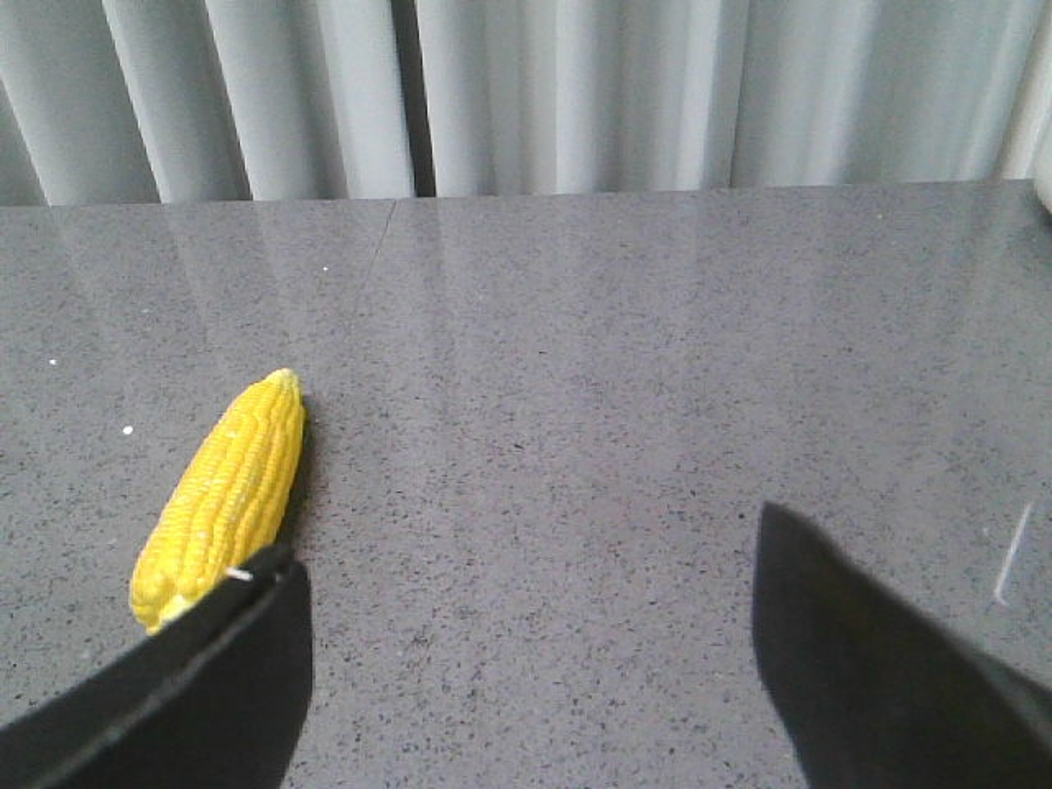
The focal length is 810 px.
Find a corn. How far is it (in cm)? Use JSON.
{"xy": [224, 510], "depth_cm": 35.6}
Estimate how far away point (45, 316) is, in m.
0.593
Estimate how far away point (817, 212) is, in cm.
69.2
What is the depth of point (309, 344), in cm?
55.1
